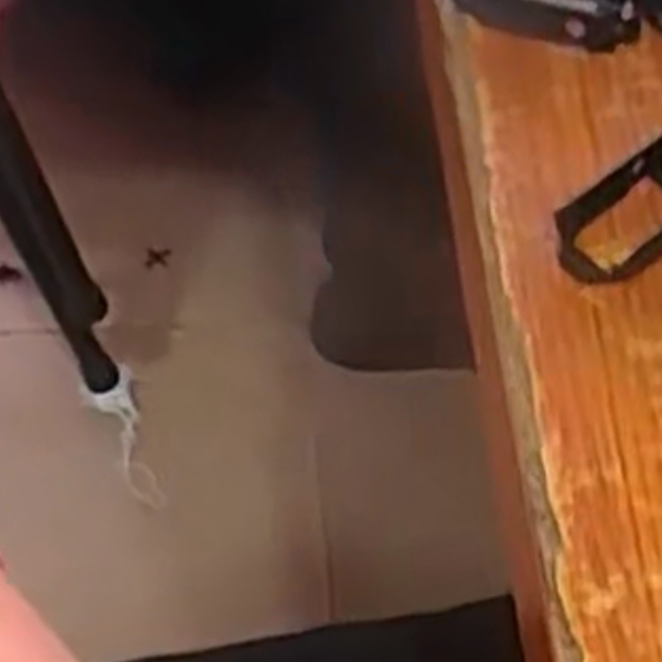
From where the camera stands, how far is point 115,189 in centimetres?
109.1

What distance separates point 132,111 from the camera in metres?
1.055

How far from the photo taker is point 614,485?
30.1cm

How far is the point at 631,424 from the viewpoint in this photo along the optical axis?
311mm

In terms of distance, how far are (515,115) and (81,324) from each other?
62.8cm

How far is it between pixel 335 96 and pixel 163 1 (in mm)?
143

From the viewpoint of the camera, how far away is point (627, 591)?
0.286m

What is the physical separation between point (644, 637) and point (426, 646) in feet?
0.650

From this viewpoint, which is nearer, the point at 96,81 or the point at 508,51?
the point at 508,51

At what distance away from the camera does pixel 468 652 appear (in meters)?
0.469

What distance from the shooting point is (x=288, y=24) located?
95.3 cm

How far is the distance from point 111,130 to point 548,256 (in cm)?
77.2

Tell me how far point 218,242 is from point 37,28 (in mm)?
204

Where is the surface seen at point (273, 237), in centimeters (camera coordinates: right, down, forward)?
(-4.2, -7.0, 106.8)

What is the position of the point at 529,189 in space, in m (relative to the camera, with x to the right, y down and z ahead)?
(0.050, -0.035, 0.351)

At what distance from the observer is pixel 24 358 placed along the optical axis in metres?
1.044

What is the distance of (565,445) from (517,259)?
5.2 cm

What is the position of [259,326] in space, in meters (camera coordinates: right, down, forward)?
(-0.052, -0.003, 1.026)

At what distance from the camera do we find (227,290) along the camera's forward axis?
104.3cm
